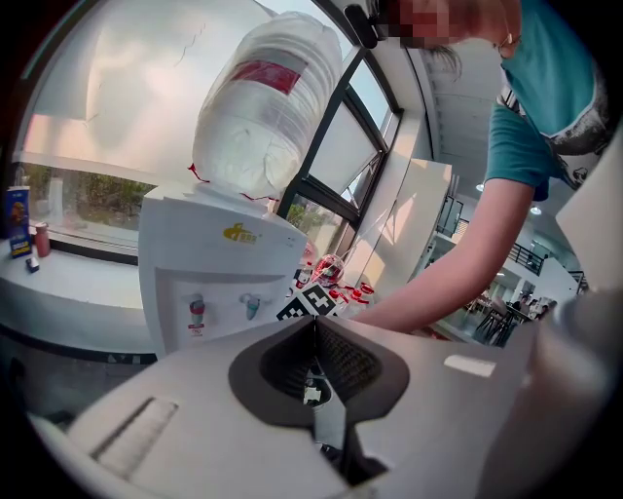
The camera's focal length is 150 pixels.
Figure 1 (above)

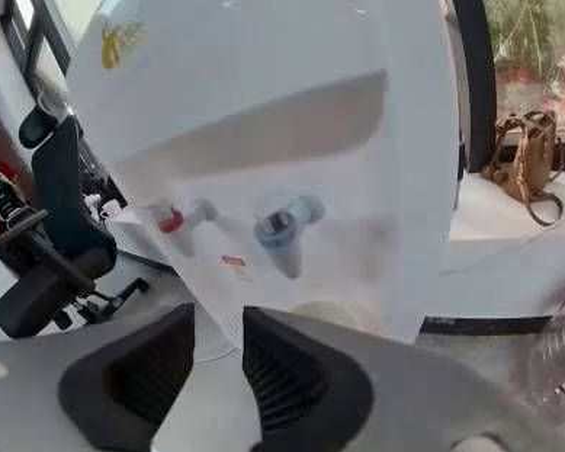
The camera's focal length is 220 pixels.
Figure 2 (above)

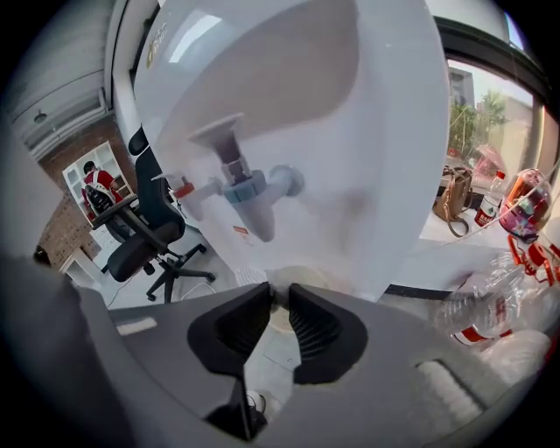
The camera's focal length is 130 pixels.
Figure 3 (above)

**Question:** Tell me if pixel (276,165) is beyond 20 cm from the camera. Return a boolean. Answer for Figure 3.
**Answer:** false

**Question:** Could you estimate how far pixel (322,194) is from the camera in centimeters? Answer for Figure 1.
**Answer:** 102.0

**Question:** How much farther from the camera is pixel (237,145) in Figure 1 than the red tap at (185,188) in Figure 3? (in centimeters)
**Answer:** 6.5

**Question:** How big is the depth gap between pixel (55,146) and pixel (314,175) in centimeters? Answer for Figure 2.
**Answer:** 41.1

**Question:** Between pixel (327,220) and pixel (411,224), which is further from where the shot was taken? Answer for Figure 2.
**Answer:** pixel (327,220)

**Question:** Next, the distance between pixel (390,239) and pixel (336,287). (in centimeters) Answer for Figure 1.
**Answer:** 68.1

